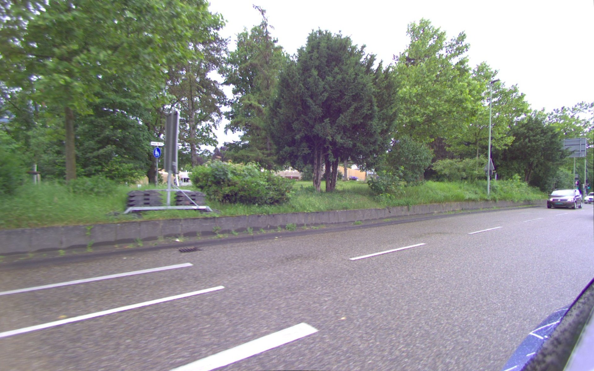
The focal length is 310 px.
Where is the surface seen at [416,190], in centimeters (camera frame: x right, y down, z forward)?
(703, 48, 1741)

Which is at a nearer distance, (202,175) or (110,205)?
(110,205)

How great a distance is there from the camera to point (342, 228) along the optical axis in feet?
37.0

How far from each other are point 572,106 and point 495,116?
31309 mm

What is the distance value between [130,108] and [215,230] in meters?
21.4

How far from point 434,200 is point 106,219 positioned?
15313 mm

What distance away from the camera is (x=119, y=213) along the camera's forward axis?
7333 mm

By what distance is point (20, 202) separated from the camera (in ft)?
20.7

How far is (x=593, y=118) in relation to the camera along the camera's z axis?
138ft

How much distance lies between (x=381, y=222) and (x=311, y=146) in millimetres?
4795

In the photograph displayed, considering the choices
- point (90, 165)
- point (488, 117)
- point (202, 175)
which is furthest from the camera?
point (488, 117)

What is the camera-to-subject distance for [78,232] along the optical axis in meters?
6.70

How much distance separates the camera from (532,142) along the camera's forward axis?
30868mm

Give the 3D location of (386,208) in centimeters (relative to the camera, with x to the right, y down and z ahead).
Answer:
(417, 116, 1376)

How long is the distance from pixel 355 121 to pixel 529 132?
2972 cm

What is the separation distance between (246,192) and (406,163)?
11215 mm

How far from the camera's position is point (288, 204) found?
1111 centimetres

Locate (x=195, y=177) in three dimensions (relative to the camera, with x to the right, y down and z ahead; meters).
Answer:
(-3.49, -0.15, 10.99)

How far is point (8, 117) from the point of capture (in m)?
25.8

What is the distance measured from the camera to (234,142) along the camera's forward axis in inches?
1622

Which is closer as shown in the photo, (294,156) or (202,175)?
(202,175)

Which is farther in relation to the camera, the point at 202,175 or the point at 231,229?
the point at 202,175

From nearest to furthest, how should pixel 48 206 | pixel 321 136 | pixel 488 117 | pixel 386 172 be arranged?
pixel 48 206
pixel 321 136
pixel 386 172
pixel 488 117
